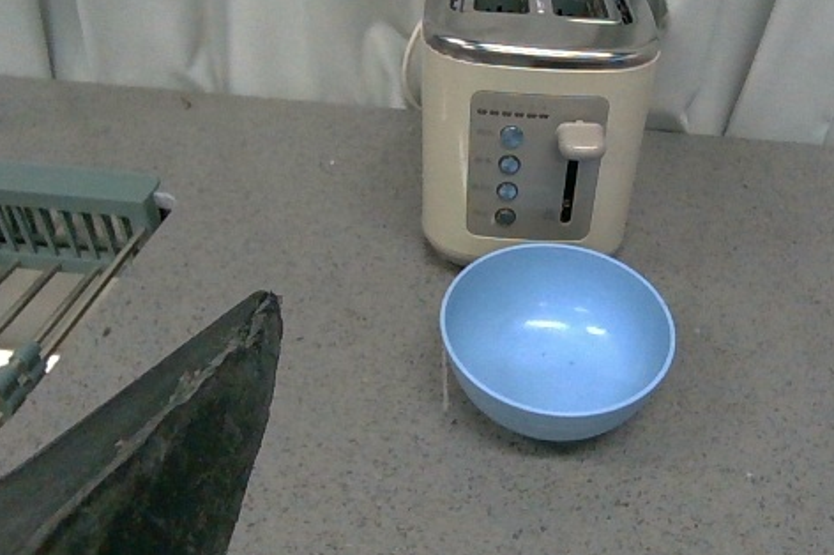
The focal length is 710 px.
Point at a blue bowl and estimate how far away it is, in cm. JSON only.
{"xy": [555, 340], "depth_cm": 46.0}
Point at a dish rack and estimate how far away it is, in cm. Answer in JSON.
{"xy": [23, 266], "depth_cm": 59.6}
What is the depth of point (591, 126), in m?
0.427
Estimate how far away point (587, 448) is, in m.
0.398
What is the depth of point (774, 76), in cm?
67.1
